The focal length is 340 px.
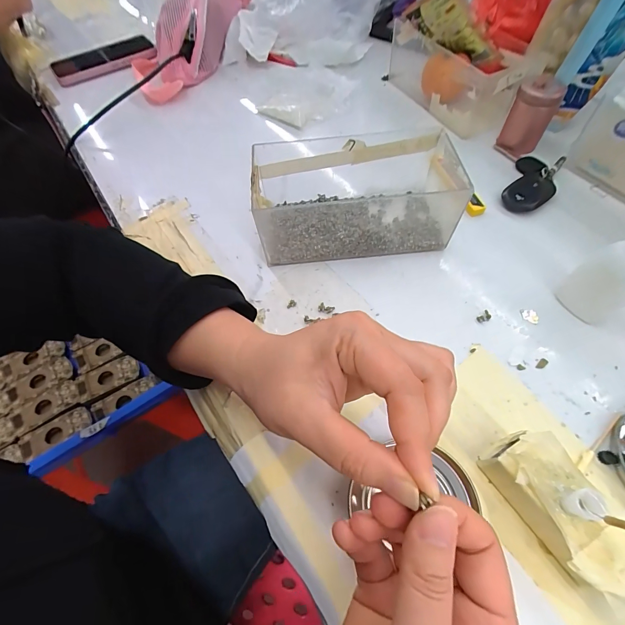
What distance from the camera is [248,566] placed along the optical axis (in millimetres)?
379

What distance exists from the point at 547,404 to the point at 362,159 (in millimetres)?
264

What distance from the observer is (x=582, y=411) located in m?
0.244

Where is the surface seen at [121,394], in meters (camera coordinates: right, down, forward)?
(-0.311, 0.134, 0.548)

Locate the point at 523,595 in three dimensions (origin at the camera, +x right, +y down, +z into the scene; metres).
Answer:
(0.120, 0.161, 0.192)

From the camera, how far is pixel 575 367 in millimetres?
262

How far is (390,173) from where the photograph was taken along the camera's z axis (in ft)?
1.134

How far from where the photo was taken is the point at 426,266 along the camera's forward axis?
0.317m

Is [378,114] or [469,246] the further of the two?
[378,114]

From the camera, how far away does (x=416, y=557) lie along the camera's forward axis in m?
0.130

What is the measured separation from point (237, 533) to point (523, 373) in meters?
0.329

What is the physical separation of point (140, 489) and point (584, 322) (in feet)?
1.574

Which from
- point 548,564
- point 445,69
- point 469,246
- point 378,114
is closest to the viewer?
point 548,564

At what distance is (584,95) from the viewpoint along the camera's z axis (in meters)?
0.386

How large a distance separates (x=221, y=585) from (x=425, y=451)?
35.4 cm

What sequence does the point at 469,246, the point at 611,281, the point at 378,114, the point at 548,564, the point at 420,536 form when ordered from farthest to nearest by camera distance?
the point at 378,114 → the point at 469,246 → the point at 611,281 → the point at 548,564 → the point at 420,536

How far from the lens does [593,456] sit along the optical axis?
227 mm

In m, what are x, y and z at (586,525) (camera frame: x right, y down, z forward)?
(0.148, 0.115, 0.182)

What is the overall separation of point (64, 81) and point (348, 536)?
729 millimetres

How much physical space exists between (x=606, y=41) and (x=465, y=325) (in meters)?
0.341

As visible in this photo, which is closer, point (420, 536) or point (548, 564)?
point (420, 536)

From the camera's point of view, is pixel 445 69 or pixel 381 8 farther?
pixel 381 8

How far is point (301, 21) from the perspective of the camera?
48.5 cm
